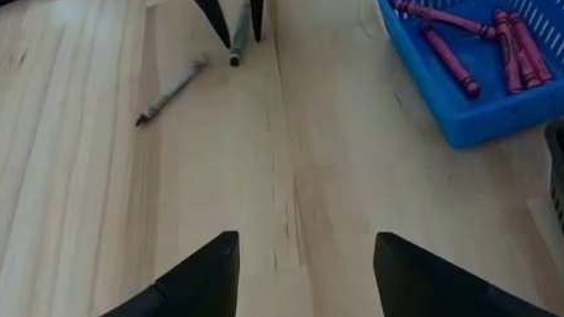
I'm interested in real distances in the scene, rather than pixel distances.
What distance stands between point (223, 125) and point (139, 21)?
0.202 metres

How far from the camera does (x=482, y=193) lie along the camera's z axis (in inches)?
10.29

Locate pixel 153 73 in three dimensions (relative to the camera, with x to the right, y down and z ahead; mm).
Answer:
(-126, -83, 409)

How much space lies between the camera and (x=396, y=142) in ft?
0.976

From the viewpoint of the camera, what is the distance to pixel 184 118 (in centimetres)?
36.5

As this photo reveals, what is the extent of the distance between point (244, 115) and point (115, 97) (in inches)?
5.77

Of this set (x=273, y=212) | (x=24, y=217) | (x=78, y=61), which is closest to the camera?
(x=273, y=212)

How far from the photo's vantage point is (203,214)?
12.09 inches

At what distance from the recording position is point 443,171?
0.276m

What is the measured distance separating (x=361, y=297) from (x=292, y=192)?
88 mm

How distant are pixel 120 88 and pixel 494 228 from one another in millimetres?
349

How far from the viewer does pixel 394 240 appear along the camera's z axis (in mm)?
98

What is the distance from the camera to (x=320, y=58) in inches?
14.13

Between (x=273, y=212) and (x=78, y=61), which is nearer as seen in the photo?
(x=273, y=212)

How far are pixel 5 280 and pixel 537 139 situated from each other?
409 mm

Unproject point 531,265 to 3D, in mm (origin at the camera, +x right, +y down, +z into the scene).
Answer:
(141, 60, 232)

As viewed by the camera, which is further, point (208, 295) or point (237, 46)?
point (237, 46)

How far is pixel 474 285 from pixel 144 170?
311 millimetres

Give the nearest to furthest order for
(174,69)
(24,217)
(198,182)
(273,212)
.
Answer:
1. (273,212)
2. (198,182)
3. (24,217)
4. (174,69)

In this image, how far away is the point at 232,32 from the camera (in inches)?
16.11

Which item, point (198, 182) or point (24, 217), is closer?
point (198, 182)

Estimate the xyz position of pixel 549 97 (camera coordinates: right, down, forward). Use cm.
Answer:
(15.2, -3.4, 23.9)

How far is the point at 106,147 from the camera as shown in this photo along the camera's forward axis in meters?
0.372
